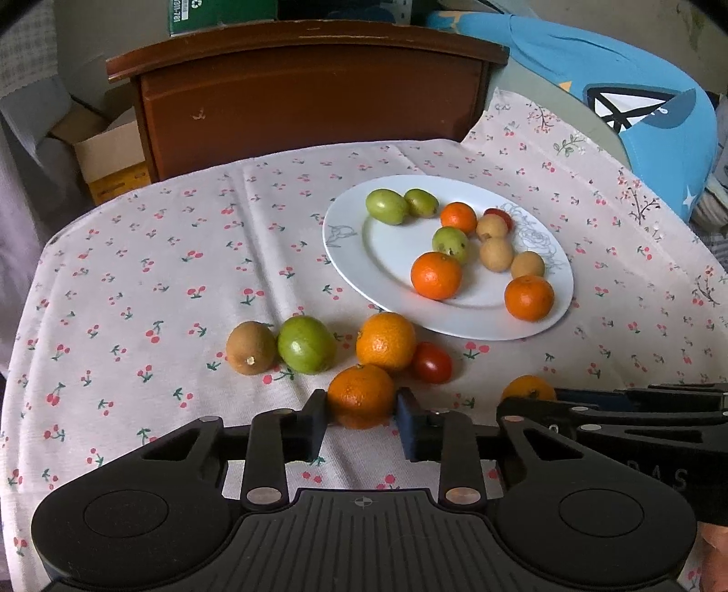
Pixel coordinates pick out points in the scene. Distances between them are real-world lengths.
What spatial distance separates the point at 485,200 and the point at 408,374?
21.1 cm

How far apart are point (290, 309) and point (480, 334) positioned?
4.60 inches

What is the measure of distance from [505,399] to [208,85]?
1.261 ft

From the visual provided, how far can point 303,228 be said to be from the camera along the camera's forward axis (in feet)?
0.882

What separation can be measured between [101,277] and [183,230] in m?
0.085

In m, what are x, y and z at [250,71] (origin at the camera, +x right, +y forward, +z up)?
(-0.121, 0.276, 0.257)

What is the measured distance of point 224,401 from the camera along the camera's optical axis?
165mm

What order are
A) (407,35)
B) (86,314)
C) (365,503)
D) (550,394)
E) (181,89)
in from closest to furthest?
1. (365,503)
2. (550,394)
3. (86,314)
4. (181,89)
5. (407,35)

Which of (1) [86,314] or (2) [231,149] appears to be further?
(2) [231,149]

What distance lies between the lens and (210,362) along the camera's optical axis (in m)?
0.181

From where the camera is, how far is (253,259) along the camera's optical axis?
24.1 centimetres

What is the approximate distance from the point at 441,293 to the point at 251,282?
4.99 inches

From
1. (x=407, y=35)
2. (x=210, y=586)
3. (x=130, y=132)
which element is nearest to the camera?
(x=210, y=586)

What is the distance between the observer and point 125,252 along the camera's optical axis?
0.241m

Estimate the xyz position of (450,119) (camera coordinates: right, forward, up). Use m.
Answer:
(0.119, 0.410, 0.274)

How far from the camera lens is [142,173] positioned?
16.23 inches

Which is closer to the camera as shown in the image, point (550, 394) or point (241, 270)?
point (550, 394)

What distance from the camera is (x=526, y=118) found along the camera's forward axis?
346 mm

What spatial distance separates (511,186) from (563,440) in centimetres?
36.7

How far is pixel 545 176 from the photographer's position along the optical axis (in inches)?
13.70

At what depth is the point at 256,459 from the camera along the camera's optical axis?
73 millimetres

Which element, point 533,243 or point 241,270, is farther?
point 533,243

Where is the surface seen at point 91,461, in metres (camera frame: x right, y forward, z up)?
(-0.149, 0.126, -0.080)
